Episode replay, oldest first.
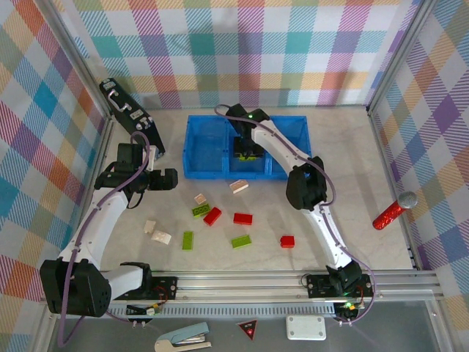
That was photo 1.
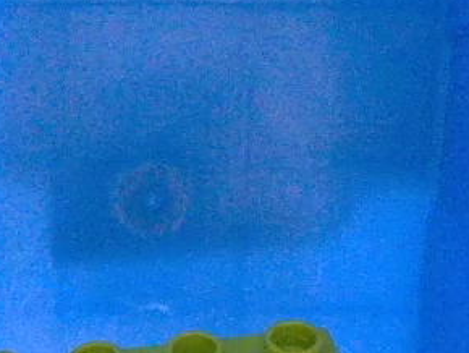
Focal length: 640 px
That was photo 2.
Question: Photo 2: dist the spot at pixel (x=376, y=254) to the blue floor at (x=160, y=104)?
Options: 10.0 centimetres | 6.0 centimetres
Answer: 6.0 centimetres

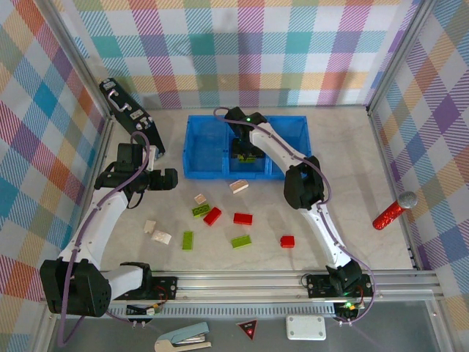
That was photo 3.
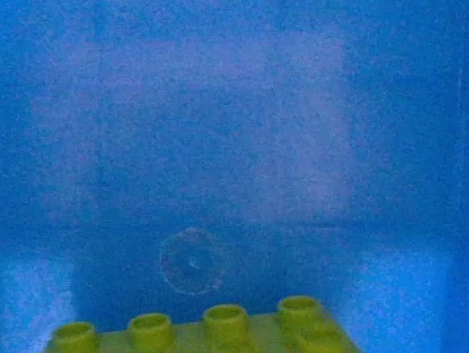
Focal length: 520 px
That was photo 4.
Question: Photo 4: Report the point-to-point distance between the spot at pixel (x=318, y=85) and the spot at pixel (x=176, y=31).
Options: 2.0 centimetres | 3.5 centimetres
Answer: 3.5 centimetres

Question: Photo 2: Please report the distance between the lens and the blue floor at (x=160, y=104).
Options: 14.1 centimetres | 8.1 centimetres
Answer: 14.1 centimetres

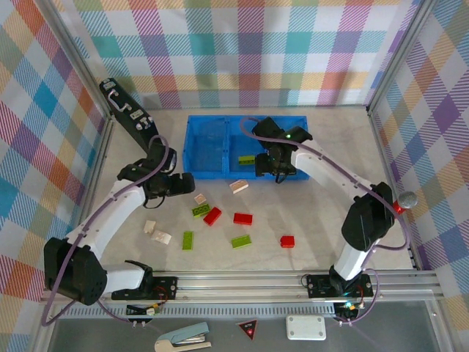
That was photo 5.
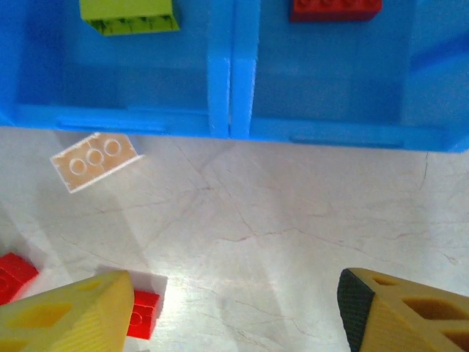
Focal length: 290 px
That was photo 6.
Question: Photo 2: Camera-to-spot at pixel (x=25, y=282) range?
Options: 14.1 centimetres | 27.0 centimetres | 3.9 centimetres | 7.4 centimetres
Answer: 14.1 centimetres

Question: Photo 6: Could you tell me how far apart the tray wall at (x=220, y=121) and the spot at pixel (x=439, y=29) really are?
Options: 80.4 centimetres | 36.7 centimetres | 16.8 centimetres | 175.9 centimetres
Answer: 16.8 centimetres

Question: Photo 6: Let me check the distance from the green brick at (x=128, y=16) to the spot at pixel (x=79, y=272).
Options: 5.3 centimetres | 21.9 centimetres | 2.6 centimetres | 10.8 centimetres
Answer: 21.9 centimetres

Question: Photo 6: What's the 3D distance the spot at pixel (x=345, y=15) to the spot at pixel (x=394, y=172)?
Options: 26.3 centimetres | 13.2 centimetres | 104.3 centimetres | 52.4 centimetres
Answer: 13.2 centimetres

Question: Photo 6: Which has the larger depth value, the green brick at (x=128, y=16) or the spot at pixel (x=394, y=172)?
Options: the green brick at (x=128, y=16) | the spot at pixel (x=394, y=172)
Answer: the spot at pixel (x=394, y=172)

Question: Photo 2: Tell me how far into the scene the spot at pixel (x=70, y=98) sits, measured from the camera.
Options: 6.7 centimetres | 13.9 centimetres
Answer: 13.9 centimetres

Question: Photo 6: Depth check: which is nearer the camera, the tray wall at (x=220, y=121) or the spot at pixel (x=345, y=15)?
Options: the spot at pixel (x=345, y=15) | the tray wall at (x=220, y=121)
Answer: the tray wall at (x=220, y=121)

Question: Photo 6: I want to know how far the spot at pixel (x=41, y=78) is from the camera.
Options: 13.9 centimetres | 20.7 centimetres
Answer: 20.7 centimetres

